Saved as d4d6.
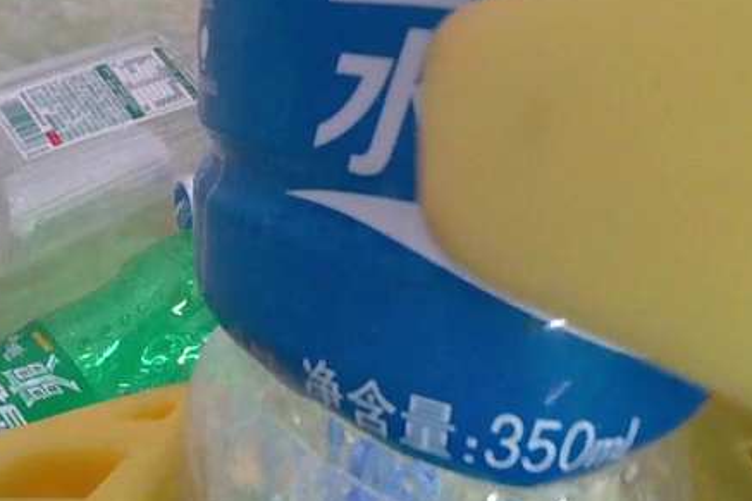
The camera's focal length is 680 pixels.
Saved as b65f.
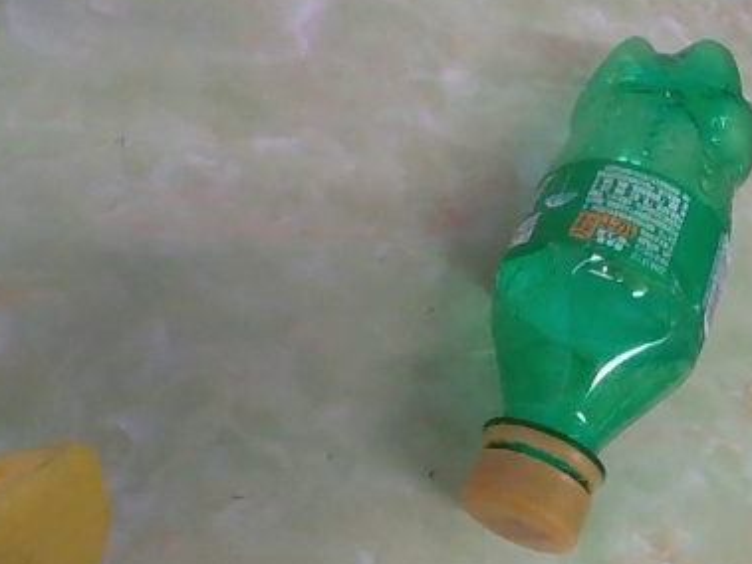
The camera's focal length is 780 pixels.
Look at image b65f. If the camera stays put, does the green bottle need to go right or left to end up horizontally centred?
Left.
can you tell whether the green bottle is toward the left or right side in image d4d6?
Left.
